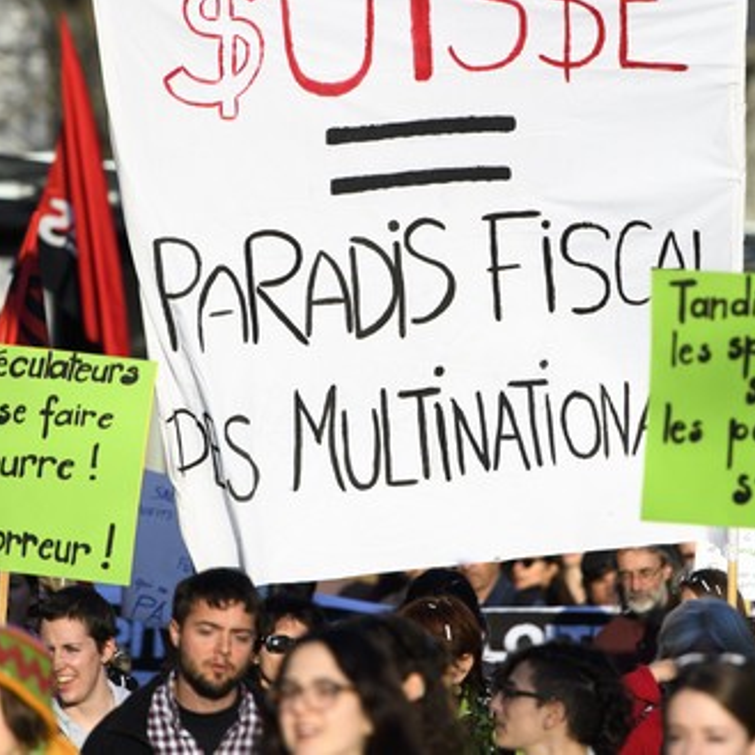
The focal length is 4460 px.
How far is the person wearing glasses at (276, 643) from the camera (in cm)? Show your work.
Edges: (314, 604), (255, 679)
True size: about 26.4 cm
Size in the image = sqrt((314 - 255)^2 + (679 - 604)^2) = 95 px
Depth = focal length * true size / size in the image = 4460 * 26.4 / 95 = 1239.4 cm
